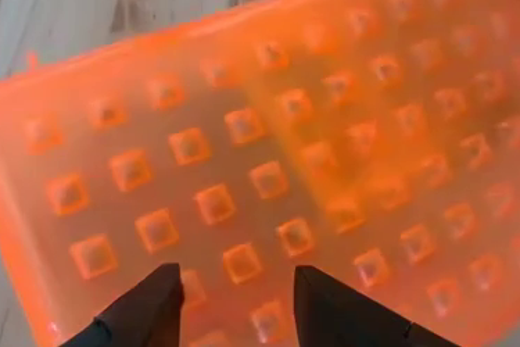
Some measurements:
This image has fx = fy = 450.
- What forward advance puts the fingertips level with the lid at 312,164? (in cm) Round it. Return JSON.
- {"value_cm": 3}
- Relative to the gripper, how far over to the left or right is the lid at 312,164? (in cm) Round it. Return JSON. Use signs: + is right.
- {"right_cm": 2}
